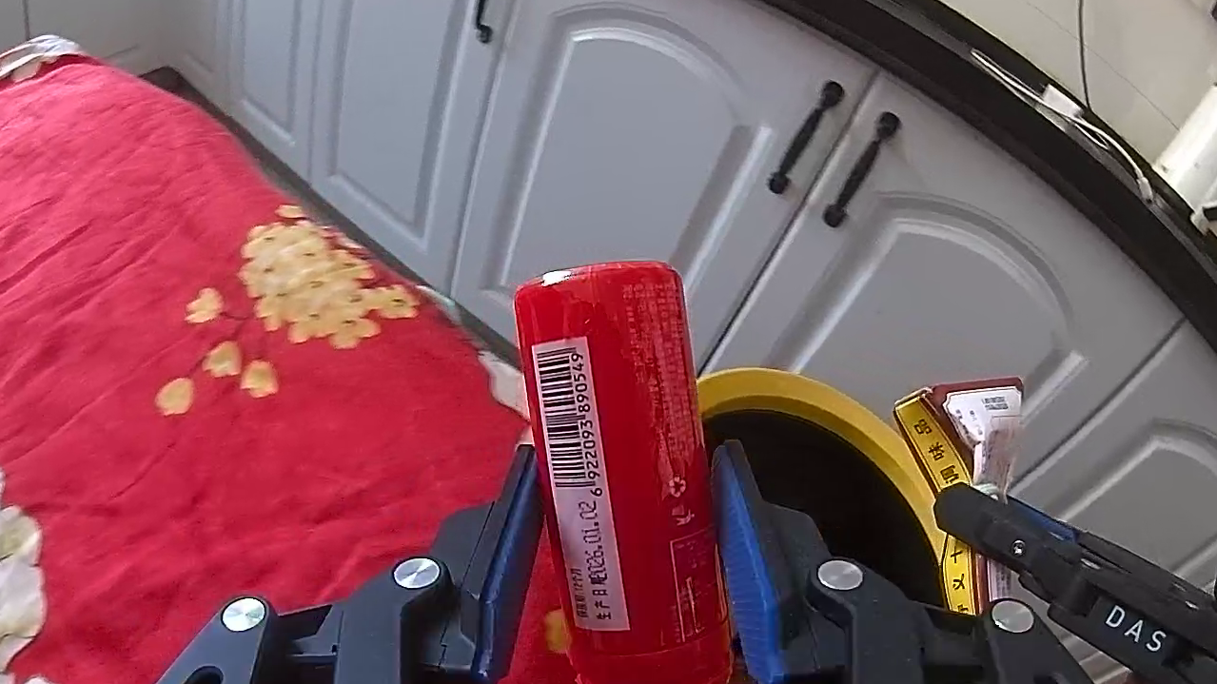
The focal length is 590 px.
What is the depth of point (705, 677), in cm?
10.1
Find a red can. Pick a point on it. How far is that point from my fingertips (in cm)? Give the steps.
Where the fingertips would meet: pixel (620, 480), depth ≈ 13.1 cm
Red can: pixel (603, 337), depth ≈ 10.3 cm
Ahead = object depth − fingertip depth = 10.3 − 13.1 = -2.8 cm
Right of the fingertips ≈ -0.3 cm
Down from the fingertips ≈ -3.3 cm
Distance = √(ahead² + right² + down²) = √((-2.8)² + (-0.3)² + (-3.3)²) = 4.3 cm
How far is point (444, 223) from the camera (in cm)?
83.6
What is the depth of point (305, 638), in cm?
6.7
